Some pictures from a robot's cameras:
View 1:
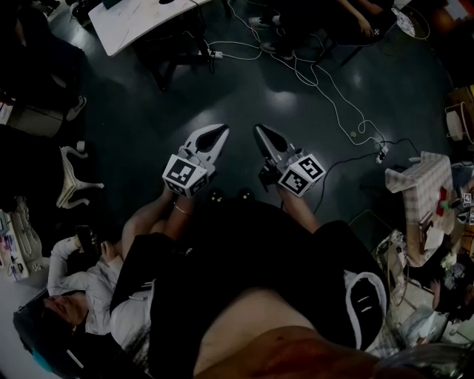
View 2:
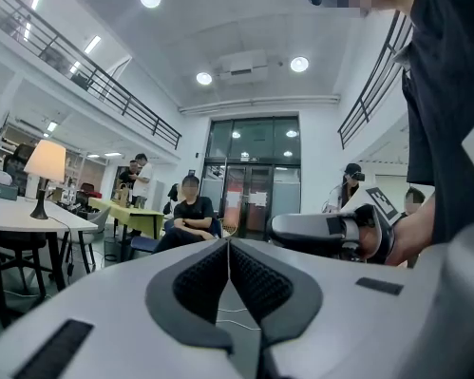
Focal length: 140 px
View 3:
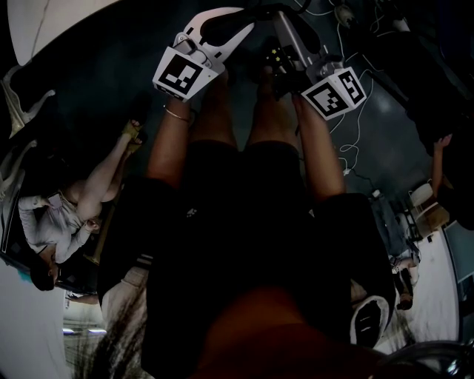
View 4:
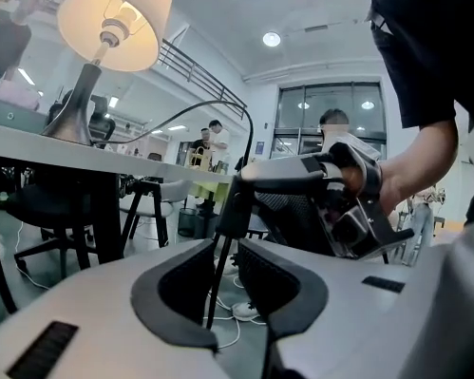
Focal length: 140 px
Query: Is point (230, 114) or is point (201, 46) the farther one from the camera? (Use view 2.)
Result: Point (230, 114).
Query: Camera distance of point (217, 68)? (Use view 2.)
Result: 3.87 meters.
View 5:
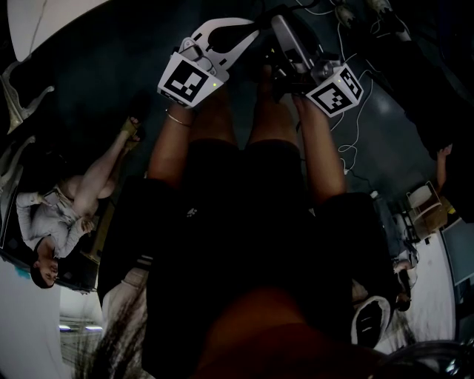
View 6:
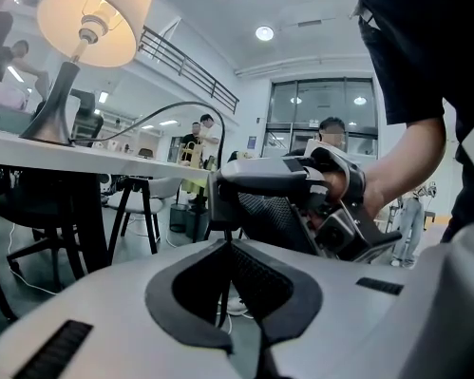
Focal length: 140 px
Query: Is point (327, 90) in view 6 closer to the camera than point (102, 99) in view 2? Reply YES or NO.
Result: NO.
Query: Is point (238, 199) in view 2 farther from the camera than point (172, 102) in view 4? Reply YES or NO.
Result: YES.
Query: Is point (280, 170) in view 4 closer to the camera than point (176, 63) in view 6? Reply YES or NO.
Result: YES.
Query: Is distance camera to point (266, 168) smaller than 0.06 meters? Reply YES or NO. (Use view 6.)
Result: NO.
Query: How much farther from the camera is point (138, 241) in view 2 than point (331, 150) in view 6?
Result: 1.25 meters.
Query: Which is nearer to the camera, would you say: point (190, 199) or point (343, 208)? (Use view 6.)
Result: Point (343, 208).
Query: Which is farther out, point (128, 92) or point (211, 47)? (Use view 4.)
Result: Point (211, 47).
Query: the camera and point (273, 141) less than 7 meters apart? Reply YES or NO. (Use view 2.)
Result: YES.
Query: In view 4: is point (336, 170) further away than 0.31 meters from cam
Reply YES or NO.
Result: NO.
